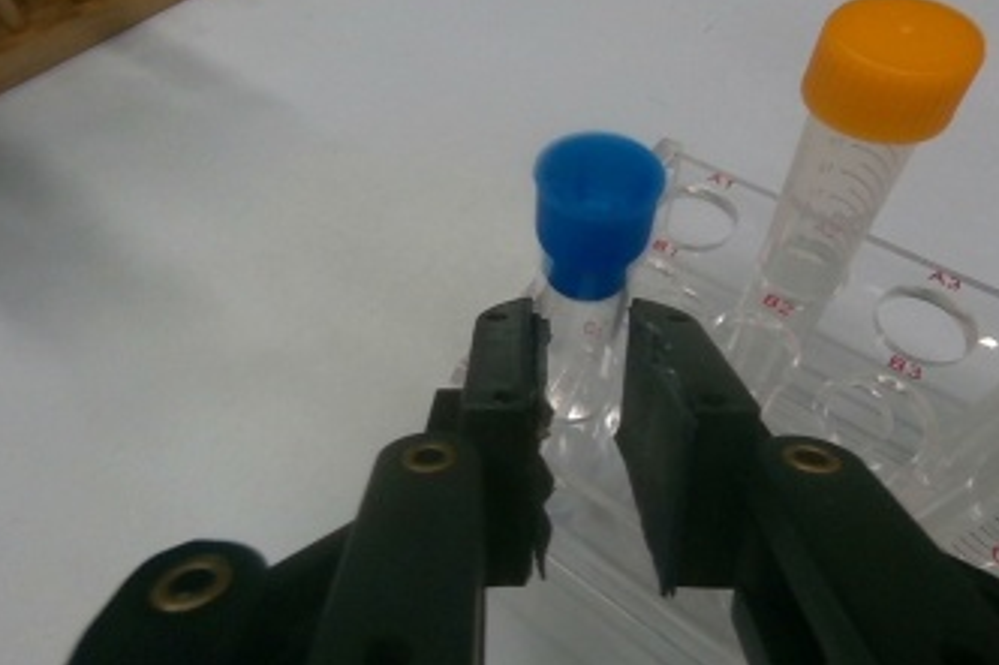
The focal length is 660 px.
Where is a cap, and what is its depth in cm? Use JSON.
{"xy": [895, 58], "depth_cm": 8.5}
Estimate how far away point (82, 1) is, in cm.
30.4
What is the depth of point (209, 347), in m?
0.209
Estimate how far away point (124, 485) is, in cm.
18.3
